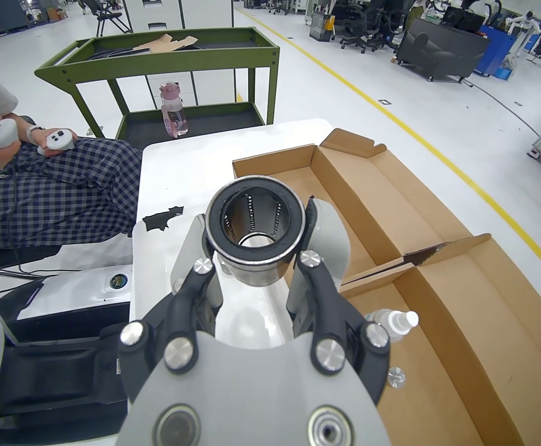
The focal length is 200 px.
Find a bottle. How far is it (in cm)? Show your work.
Pixel: (175, 123)
Edges: (162, 111), (182, 107)
Size in pixels = sqrt((182 - 162)^2 + (111 - 107)^2) = 20 px
Actual size ≈ 8.7 cm
Distance from the camera = focal length * actual size / size in pixels = 200 * 8.7 / 20 = 87.0 cm
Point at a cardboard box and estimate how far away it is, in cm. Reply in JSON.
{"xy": [470, 363], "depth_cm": 23.7}
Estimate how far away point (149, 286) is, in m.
0.321
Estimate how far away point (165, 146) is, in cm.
58.6
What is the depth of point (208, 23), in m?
1.427
